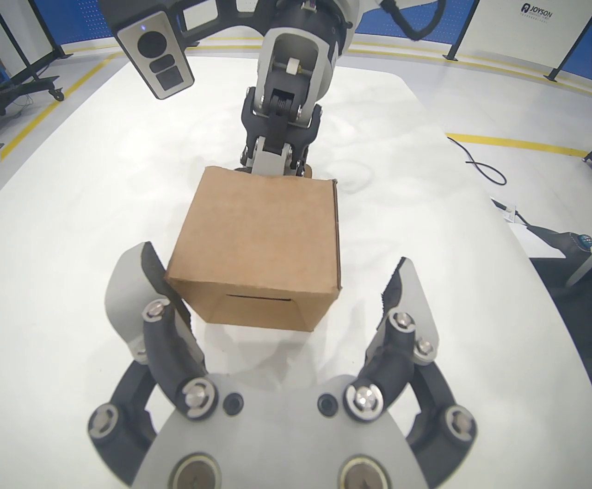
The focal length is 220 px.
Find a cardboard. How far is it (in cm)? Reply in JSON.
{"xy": [255, 255], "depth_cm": 10.9}
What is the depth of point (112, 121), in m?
0.310
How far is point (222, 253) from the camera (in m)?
0.109
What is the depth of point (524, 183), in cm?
122.0
